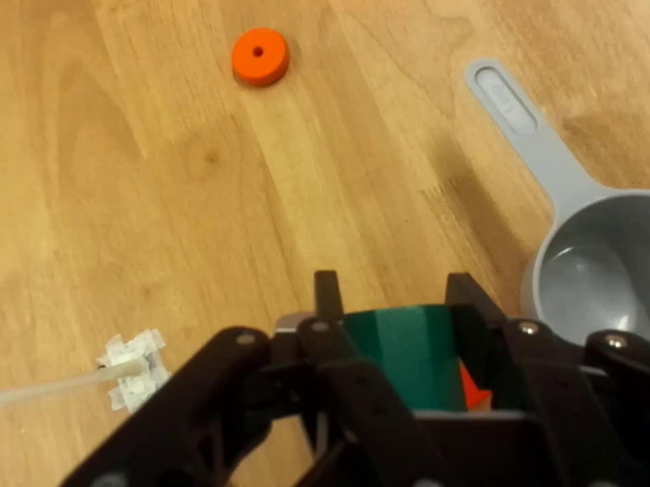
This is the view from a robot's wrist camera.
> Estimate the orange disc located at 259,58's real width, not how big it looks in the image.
Somewhere near 1.5 inches.
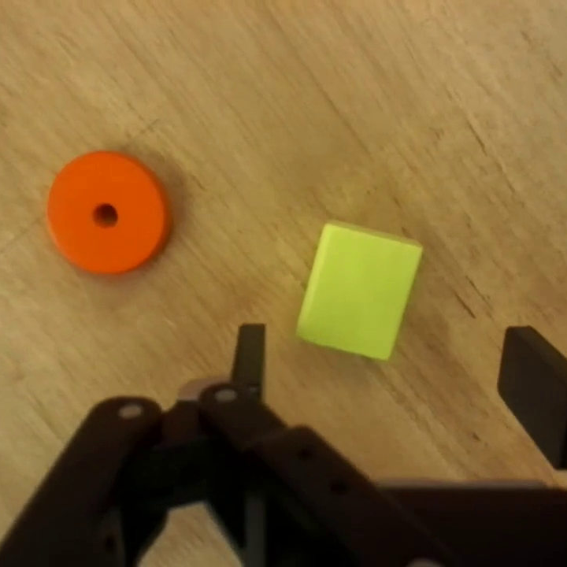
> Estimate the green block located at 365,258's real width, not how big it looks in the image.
Somewhere near 1.1 inches.
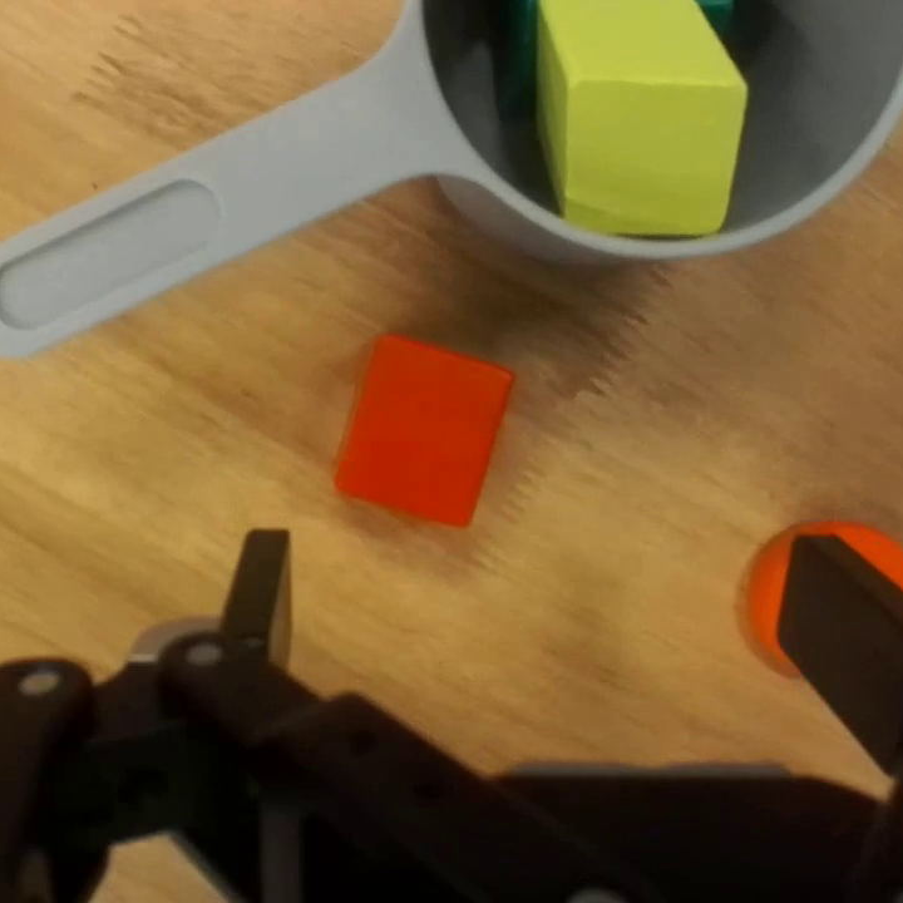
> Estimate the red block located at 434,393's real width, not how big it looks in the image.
Somewhere near 1.1 inches.
